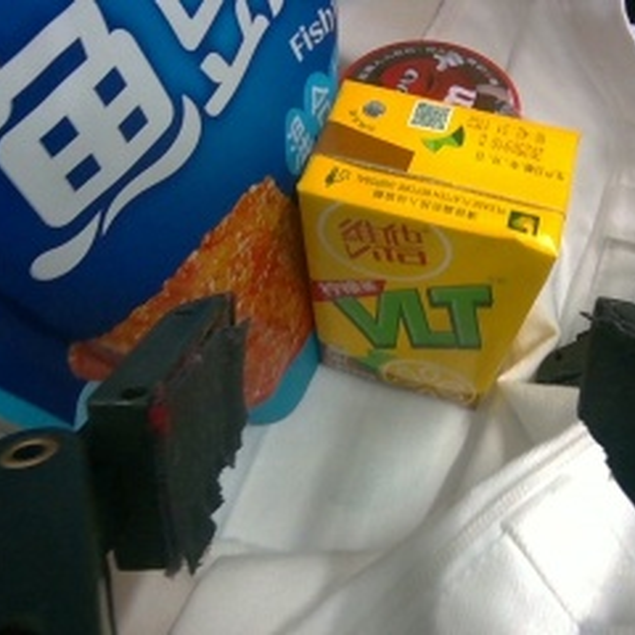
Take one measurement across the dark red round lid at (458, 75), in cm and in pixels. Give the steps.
True size ≈ 5.5 cm
Edges: (366, 53), (515, 89)
Size in pixels = √((515 - 366)² + (89 - 53)²) = 153 px
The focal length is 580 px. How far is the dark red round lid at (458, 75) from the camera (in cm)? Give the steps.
Distance = focal length × true size / size in pixels = 580 × 5.5 / 153 = 20.8 cm
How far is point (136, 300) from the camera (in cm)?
12.2
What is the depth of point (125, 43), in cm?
9.8
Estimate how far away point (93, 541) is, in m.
0.05
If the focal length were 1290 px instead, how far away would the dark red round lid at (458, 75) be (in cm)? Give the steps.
Distance = focal length × true size / size in pixels = 1290 × 5.5 / 153 = 46.4 cm
